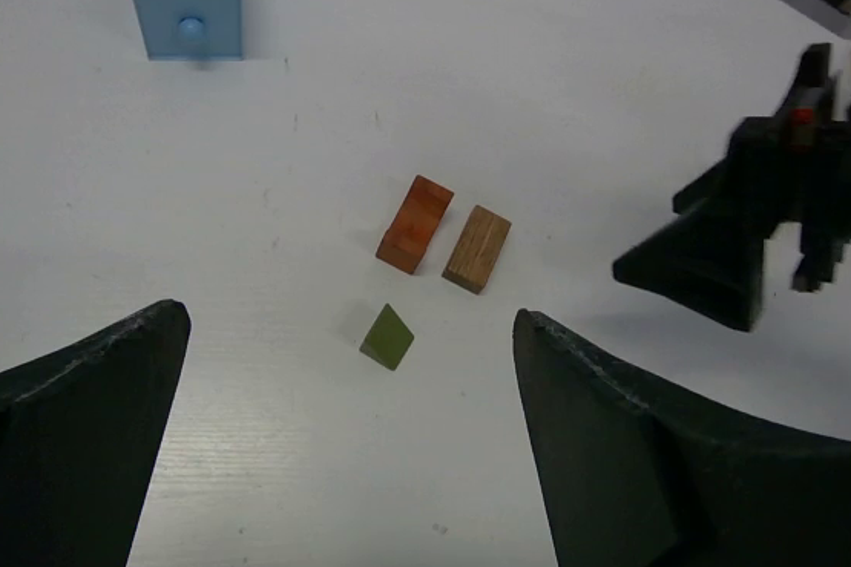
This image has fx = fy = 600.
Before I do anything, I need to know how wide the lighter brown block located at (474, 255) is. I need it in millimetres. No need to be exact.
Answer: 31
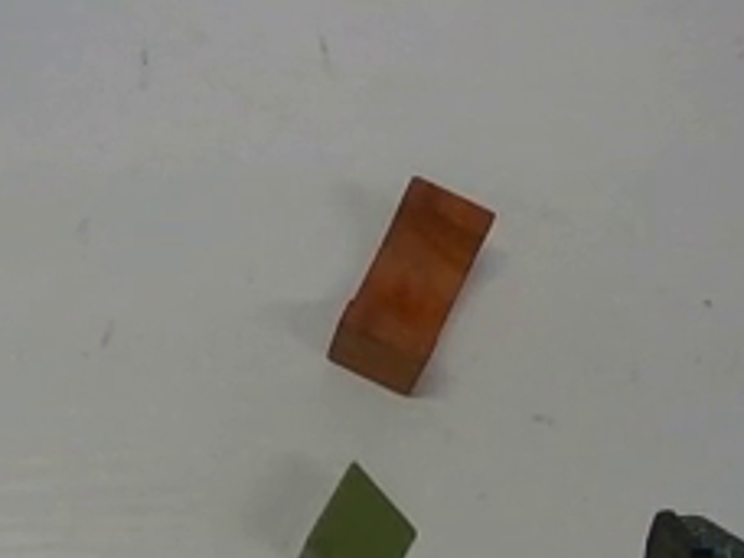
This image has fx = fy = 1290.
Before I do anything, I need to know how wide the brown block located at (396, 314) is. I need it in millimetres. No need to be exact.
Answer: 29
